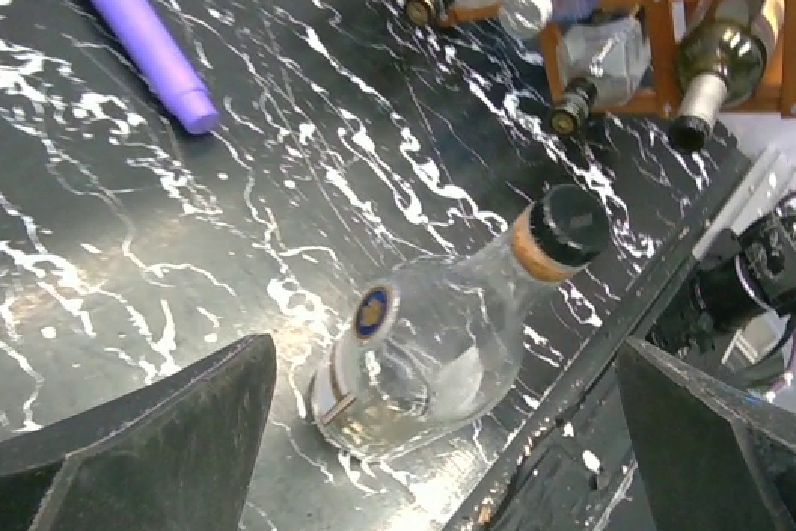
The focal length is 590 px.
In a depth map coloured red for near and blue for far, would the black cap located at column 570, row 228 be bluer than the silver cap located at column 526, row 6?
No.
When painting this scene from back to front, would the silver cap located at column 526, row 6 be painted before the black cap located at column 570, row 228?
Yes.
